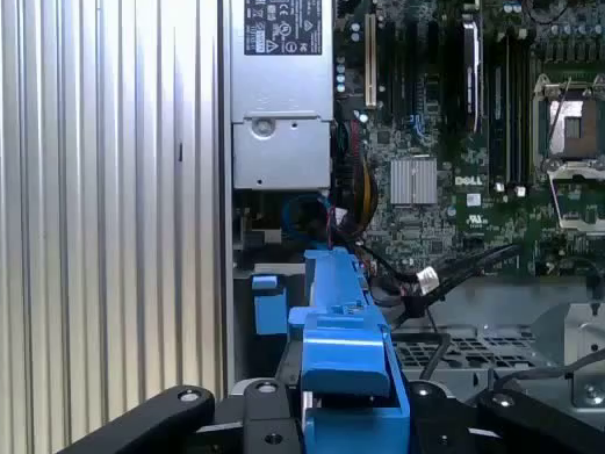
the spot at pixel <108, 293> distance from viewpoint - 468 mm
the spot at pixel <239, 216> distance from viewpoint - 319 mm
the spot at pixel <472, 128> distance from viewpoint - 367 mm
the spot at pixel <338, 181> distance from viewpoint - 403 mm
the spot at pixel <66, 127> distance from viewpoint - 459 mm
